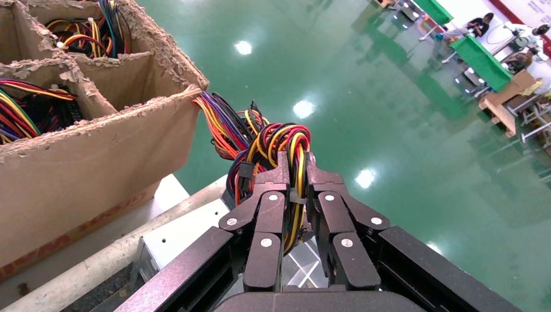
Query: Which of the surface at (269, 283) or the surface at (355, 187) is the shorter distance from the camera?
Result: surface at (269, 283)
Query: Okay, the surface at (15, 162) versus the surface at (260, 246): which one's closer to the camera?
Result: surface at (260, 246)
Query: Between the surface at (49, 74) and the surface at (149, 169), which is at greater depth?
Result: surface at (149, 169)
